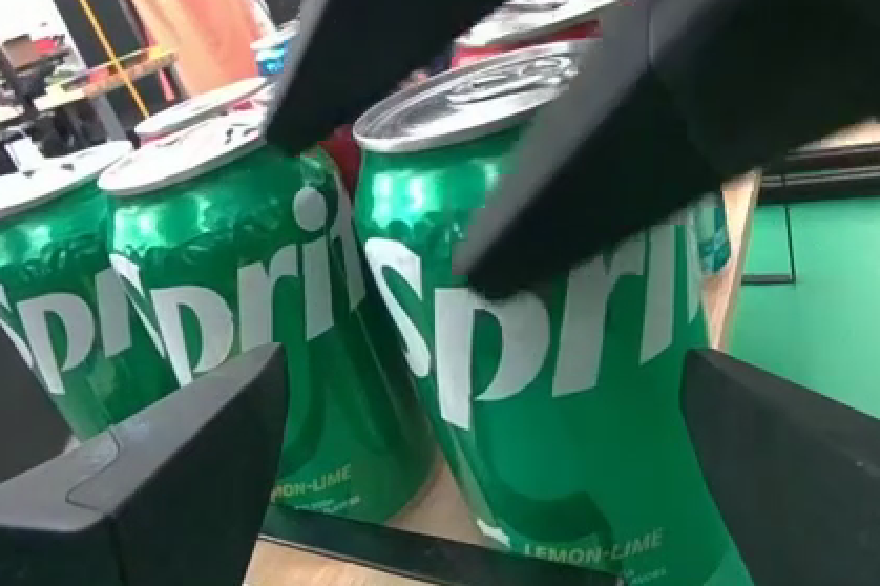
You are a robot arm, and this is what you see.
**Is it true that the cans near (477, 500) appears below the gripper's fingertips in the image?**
yes

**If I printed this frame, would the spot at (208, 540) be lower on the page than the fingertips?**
yes

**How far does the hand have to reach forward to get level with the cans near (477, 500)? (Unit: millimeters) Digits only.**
34

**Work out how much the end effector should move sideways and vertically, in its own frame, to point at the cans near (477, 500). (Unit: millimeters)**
2 to the right, then 53 down

